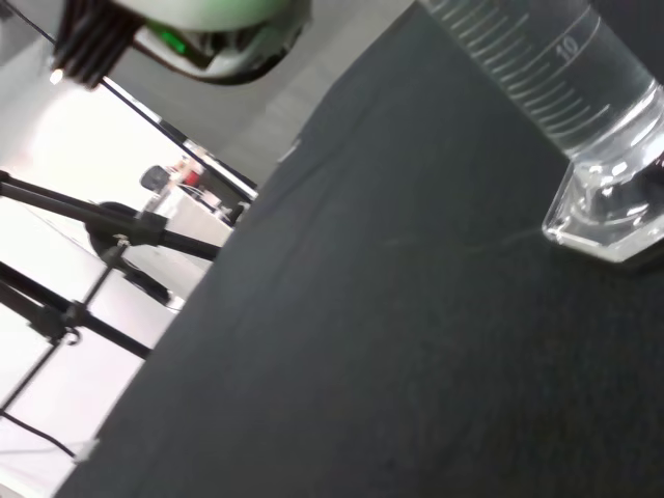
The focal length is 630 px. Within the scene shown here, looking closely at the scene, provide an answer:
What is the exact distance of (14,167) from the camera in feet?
14.169

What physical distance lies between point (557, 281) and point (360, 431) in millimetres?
75

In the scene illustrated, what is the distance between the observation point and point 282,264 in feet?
1.387

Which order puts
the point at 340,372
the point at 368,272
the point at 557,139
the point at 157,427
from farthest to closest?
the point at 157,427 > the point at 368,272 > the point at 340,372 > the point at 557,139

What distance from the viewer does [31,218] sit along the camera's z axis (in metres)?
2.731

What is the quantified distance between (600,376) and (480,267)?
74 mm

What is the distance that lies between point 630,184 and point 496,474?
75mm

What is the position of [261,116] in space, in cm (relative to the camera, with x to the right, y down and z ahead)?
(-25.2, -46.3, 219.4)

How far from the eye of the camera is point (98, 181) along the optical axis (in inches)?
181.31

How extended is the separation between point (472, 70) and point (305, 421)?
0.766 feet

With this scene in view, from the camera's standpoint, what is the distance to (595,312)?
147 millimetres

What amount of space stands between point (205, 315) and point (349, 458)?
34.0 centimetres

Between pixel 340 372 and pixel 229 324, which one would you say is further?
pixel 229 324

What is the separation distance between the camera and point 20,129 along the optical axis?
4.384 m

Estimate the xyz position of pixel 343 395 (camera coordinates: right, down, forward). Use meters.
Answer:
(0.003, 0.051, 0.221)

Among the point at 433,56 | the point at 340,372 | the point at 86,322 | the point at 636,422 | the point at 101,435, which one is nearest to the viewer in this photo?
the point at 636,422

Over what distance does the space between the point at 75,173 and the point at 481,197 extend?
186.05 inches

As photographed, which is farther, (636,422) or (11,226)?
(11,226)

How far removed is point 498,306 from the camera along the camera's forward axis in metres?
0.181

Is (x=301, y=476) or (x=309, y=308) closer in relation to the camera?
(x=301, y=476)

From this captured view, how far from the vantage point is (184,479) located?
0.295 metres

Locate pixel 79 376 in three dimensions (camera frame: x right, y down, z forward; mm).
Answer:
(-949, 469, 2375)

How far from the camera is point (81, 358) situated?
7.865ft
